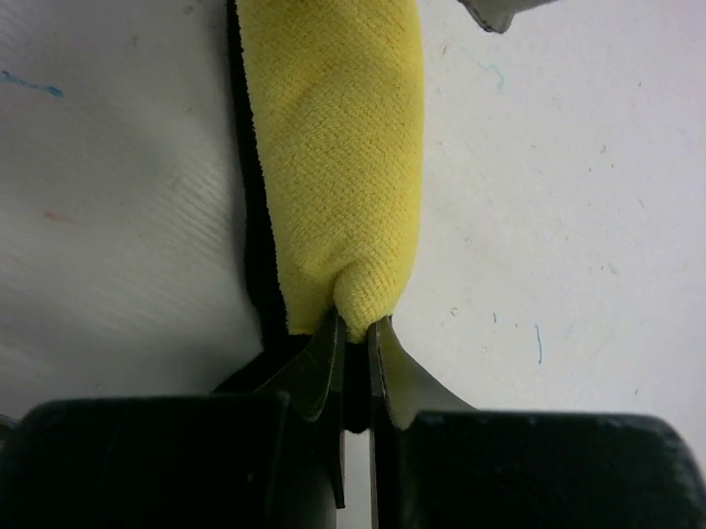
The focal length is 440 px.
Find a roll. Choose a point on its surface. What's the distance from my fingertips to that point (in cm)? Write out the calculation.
Where the fingertips would meet: pixel (357, 323), depth ≈ 14.9 cm
Roll: pixel (332, 144), depth ≈ 12.4 cm
Ahead = object depth − fingertip depth = 12.4 − 14.9 = -2.5 cm
Right of the fingertips ≈ -0.7 cm
Down from the fingertips ≈ -5.4 cm
Total distance = √(ahead² + right² + down²) = √((-2.5)² + (-0.7)² + (-5.4)²) = 6.0 cm
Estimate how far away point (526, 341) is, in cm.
24.9
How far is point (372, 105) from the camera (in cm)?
12.4
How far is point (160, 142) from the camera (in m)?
0.139
